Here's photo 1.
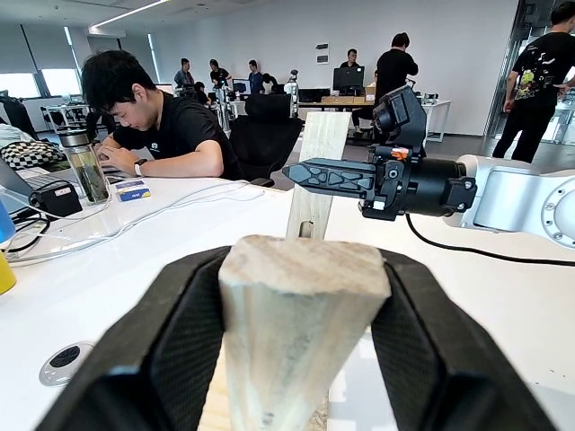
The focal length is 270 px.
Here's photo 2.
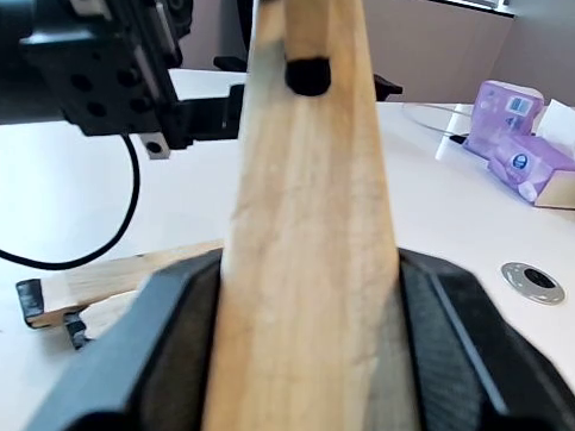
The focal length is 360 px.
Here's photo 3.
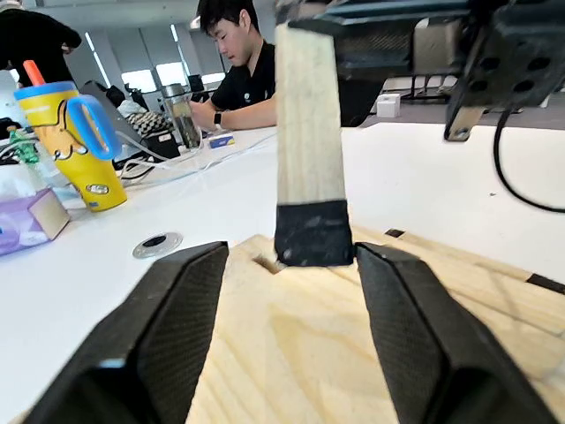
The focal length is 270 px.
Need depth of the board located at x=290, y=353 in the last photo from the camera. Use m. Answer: 0.152 m
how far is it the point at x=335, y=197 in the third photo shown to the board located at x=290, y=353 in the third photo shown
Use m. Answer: 0.095 m
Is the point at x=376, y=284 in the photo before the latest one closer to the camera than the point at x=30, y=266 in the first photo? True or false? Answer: true
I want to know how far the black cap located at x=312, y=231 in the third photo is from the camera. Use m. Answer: 0.109 m
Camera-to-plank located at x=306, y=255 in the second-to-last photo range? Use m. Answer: 0.088 m
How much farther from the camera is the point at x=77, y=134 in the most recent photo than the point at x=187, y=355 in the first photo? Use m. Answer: 0.370 m
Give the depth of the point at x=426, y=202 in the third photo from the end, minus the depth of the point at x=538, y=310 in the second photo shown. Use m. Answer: -0.100 m
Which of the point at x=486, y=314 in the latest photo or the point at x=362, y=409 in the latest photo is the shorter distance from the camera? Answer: the point at x=362, y=409 in the latest photo
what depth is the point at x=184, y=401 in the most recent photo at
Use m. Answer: 0.067 m
